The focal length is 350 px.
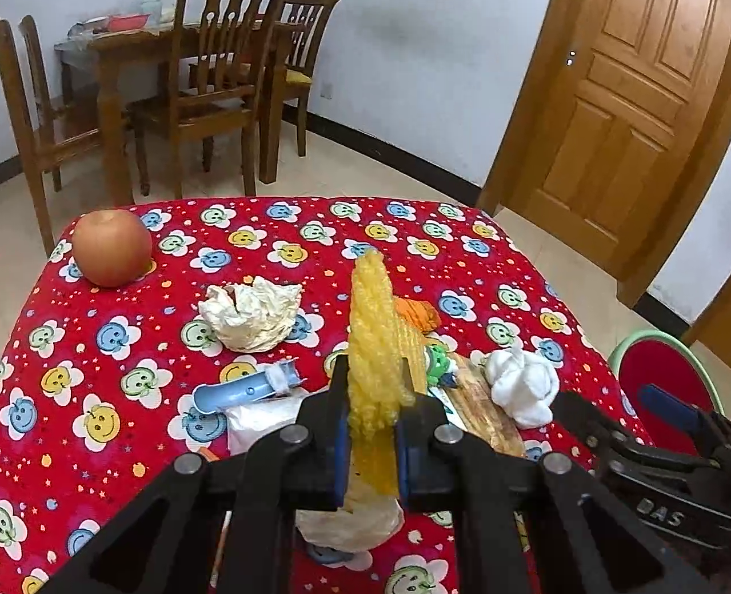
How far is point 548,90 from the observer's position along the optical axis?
51.21 inches

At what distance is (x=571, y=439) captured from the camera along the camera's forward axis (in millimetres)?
227

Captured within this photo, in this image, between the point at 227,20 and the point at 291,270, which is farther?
the point at 227,20

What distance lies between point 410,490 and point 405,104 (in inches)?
75.91

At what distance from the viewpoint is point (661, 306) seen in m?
1.275

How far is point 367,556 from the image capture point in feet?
0.507

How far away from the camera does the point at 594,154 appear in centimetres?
137.5

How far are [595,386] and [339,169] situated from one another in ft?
5.623

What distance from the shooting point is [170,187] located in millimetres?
1388

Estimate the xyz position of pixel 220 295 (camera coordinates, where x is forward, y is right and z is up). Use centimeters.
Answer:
(23.1, -10.1, 0.0)

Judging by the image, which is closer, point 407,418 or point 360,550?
point 407,418

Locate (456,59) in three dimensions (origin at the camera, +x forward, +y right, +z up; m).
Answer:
(1.365, 0.433, 1.134)

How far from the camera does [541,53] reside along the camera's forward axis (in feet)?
3.639

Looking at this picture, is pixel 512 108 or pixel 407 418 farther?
pixel 512 108

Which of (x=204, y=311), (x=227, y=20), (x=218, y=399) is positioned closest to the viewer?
(x=218, y=399)

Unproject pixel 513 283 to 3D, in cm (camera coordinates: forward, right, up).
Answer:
(36.5, 16.3, 1.4)

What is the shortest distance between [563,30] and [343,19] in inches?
47.73

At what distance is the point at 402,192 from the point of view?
5.583 ft

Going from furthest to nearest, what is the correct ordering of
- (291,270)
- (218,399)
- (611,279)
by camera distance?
(611,279)
(291,270)
(218,399)

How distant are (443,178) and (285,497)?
73.27 inches

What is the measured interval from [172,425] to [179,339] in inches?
2.77

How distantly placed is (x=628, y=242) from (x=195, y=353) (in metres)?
1.953

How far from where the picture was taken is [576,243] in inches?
64.60
